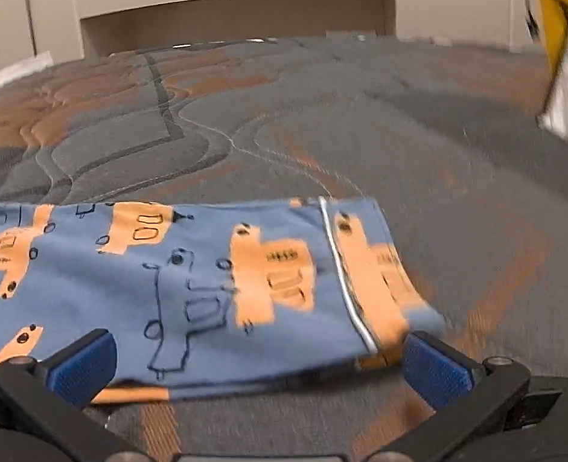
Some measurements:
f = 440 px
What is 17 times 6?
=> 102
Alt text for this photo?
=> A gripper reaches toward a blue cloth with orange vehicle-like drawings, lying on a dark quilted surface.
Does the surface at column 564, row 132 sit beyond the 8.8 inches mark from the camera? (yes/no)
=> Yes.
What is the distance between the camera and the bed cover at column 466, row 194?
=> 13.6 inches or so.
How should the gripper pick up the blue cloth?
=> Pinch a raised edge or fold gently between the fingers and lift slowly so it doesn't slip.
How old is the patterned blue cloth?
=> I can't tell its age from the photo.
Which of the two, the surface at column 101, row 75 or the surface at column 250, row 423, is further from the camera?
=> That would be the surface at column 101, row 75.
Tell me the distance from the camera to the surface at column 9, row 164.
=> 19.6 inches, roughly.
